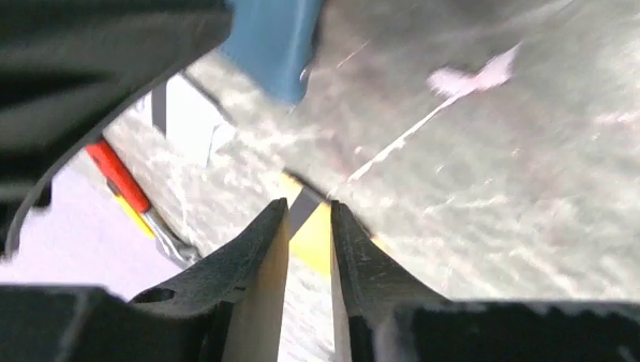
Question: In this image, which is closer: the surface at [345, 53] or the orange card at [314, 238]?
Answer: the surface at [345, 53]

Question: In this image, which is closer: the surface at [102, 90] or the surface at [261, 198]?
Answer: the surface at [102, 90]

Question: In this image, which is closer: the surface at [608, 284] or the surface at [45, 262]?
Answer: the surface at [608, 284]

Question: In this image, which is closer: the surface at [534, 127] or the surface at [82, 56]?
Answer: the surface at [82, 56]

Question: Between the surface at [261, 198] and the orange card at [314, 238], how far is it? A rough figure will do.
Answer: 2 inches

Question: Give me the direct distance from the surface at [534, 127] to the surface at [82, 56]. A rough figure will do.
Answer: 5 inches

